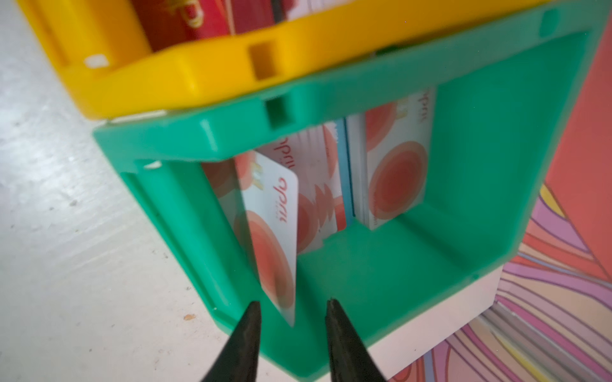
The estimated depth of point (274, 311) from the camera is 12.7 centimeters.
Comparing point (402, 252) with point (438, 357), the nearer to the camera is point (402, 252).
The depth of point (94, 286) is 13.0 centimeters.
